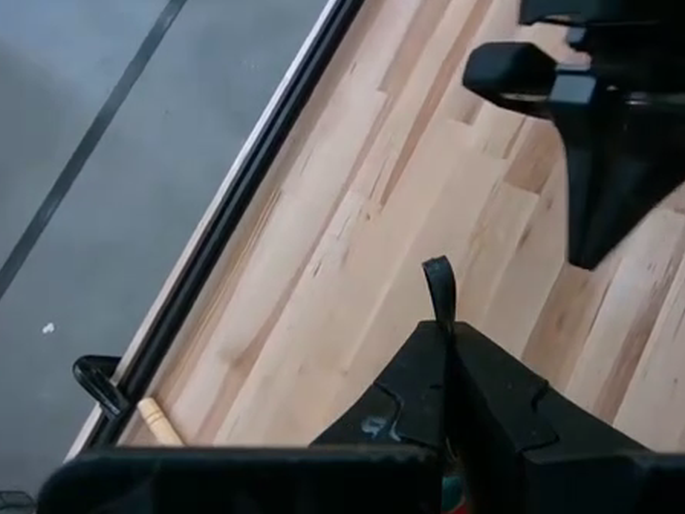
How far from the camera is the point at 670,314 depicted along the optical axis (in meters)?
0.386

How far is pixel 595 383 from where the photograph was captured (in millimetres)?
391

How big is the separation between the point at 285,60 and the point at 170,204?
0.616 m

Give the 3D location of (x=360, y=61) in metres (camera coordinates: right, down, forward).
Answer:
(0.021, -0.216, 0.554)

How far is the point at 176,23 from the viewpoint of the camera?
1.933 meters

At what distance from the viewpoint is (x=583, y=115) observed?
216 mm

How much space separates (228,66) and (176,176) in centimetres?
43.2

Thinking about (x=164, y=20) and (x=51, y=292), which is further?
(x=164, y=20)

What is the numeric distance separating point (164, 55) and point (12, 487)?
1510 millimetres

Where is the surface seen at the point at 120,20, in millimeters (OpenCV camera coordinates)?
(-857, -919, 2032)

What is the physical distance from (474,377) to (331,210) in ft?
1.461

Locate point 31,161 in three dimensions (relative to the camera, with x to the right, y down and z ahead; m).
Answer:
(-1.143, -0.353, 1.957)

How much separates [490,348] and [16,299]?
6.702 feet

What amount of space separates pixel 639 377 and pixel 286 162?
0.400 metres

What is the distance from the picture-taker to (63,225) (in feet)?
5.959

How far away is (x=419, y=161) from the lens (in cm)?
49.9

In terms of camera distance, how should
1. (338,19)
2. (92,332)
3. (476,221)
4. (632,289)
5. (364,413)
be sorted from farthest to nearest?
(92,332)
(338,19)
(476,221)
(632,289)
(364,413)

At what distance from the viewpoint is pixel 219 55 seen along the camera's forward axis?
1817 millimetres

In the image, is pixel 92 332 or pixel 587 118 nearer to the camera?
pixel 587 118

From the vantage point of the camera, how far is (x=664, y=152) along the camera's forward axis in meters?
0.206

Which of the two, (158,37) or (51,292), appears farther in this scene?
(158,37)

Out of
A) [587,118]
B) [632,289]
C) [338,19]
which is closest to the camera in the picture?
[587,118]

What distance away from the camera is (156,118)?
182.6cm
